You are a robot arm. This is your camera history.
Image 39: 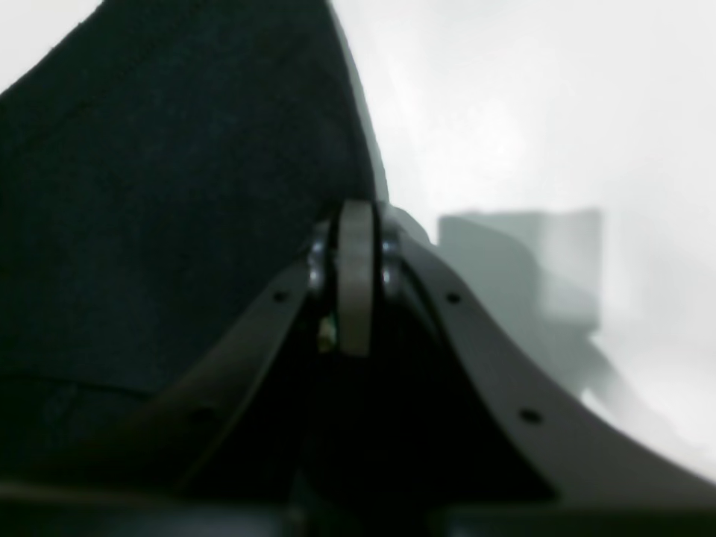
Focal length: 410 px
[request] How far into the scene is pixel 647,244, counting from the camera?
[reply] 0.103 m.
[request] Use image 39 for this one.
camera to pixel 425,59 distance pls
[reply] 0.112 m.
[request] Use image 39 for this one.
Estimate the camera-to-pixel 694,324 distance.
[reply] 0.103 m.
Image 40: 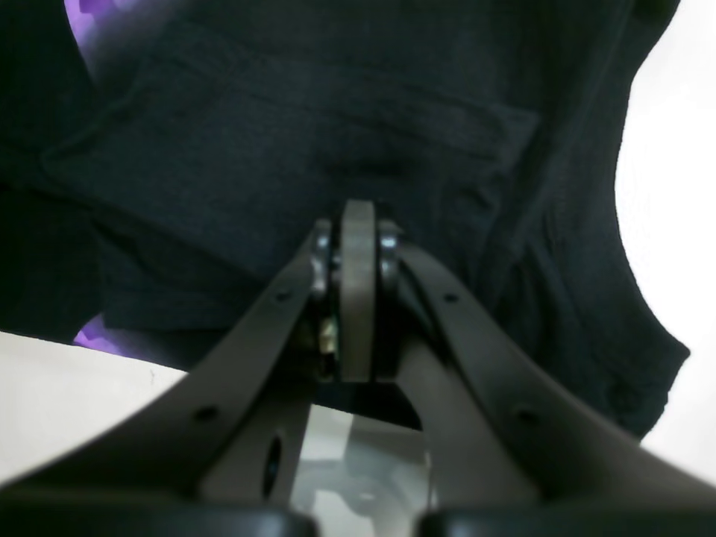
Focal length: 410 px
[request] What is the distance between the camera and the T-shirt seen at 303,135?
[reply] 0.164 m.
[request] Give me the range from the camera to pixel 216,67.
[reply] 0.172 m.
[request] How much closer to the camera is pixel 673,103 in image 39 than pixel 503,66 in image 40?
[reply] 0.051 m.
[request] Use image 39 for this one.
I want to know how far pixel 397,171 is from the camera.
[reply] 0.121 m.
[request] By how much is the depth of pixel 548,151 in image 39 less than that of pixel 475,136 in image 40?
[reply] 0.040 m.
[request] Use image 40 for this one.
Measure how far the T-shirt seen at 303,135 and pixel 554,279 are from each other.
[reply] 0.109 m.
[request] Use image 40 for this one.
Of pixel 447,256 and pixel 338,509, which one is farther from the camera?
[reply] Pixel 338,509.
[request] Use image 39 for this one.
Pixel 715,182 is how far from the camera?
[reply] 0.097 m.
